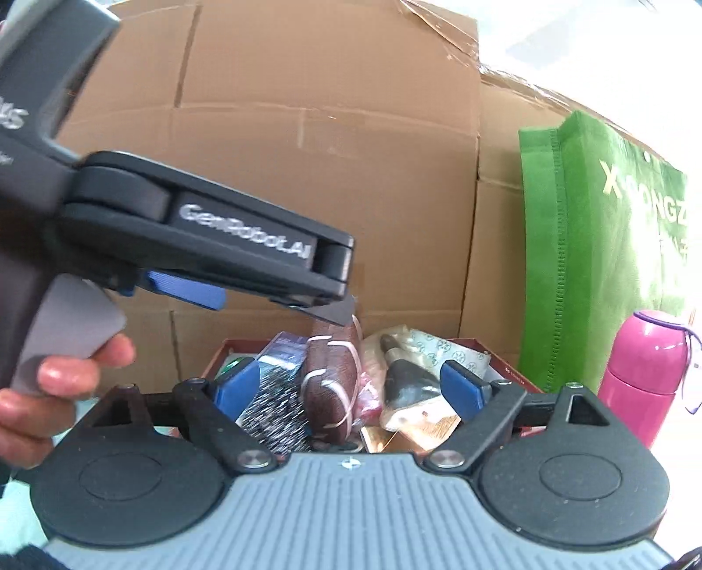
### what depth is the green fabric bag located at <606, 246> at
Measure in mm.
Around 235 millimeters.

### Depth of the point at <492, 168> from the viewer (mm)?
Estimated at 347 millimeters.

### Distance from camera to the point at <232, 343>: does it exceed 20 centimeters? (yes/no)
yes

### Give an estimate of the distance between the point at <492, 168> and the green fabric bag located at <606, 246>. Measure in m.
They're about 0.168 meters apart.

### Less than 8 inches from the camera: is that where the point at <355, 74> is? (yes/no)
no

